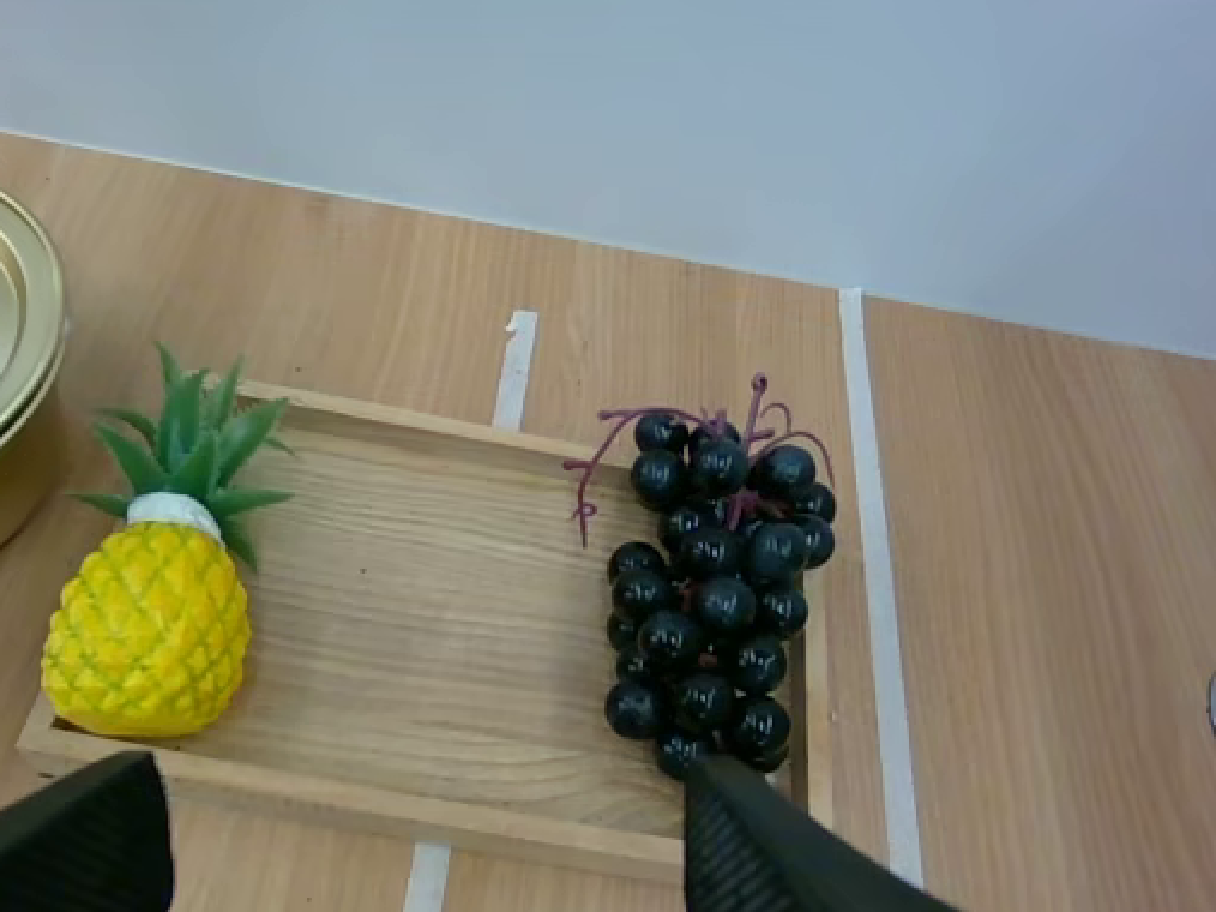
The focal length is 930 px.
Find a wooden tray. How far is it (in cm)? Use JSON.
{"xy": [420, 699], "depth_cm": 32.7}
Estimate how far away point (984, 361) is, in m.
0.467
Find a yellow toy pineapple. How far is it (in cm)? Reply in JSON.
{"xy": [149, 627], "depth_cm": 26.7}
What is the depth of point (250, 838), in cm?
30.4
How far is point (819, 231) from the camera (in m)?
0.454
